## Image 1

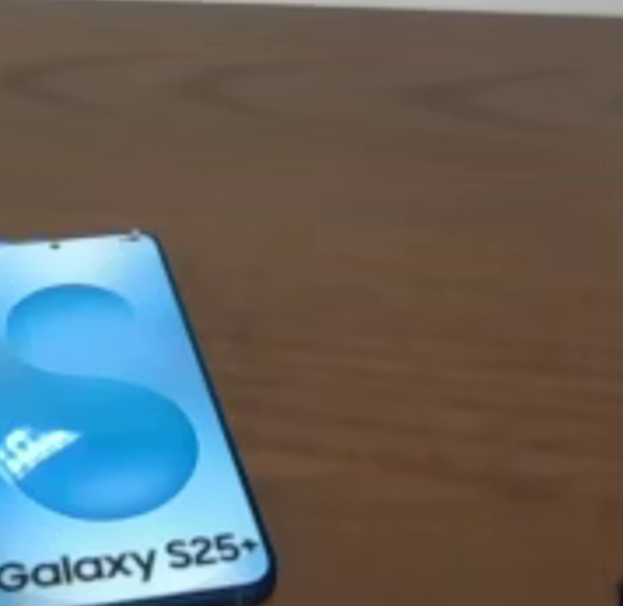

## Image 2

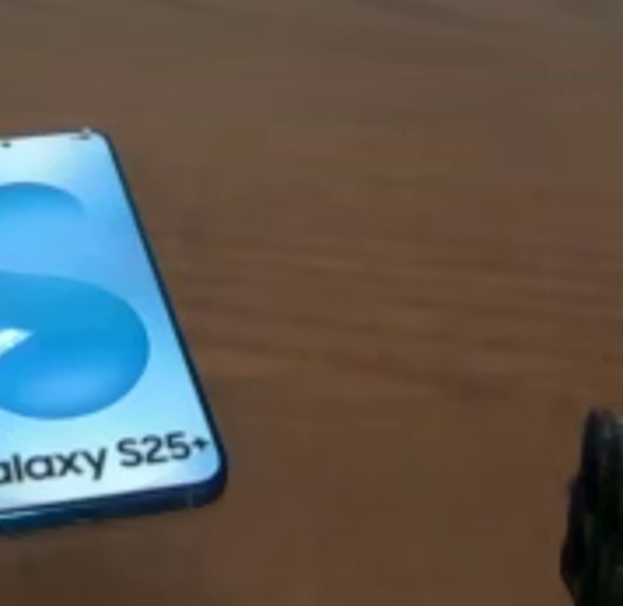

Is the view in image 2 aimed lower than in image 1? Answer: yes
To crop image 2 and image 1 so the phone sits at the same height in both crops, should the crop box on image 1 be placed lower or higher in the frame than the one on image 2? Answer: lower
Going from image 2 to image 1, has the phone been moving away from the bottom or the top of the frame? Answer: the top
